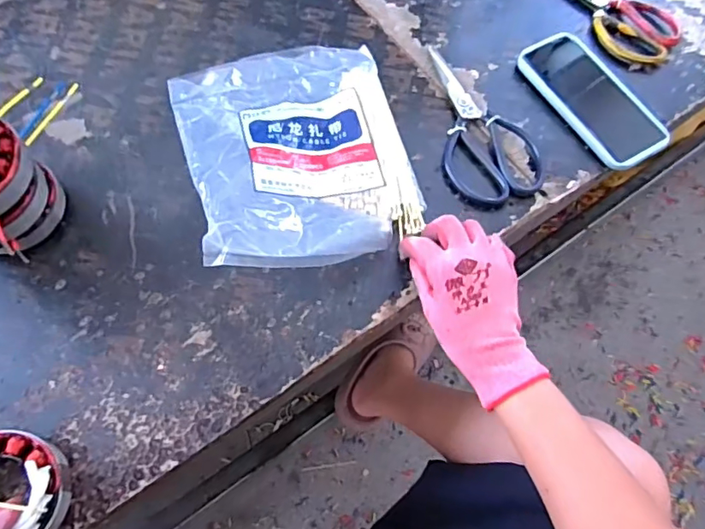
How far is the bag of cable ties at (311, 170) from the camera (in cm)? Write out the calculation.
Edge pixels: (191, 180), (400, 136)
Actual span across the view ≈ 19.2 cm
Span in pixels = sqrt((400 - 191)^2 + (180 - 136)^2) = 214 px
Focal length ≈ 530 px
Depth = focal length * actual span / span in pixels = 530 * 19.2 / 214 = 47.6 cm
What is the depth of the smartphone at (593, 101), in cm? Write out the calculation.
Edge pixels: (537, 42), (648, 159)
Actual span across the view ≈ 16.9 cm
Span in pixels = sqrt((648 - 537)^2 + (159 - 42)^2) = 161 px
Depth = focal length * actual span / span in pixels = 530 * 16.9 / 161 = 55.6 cm
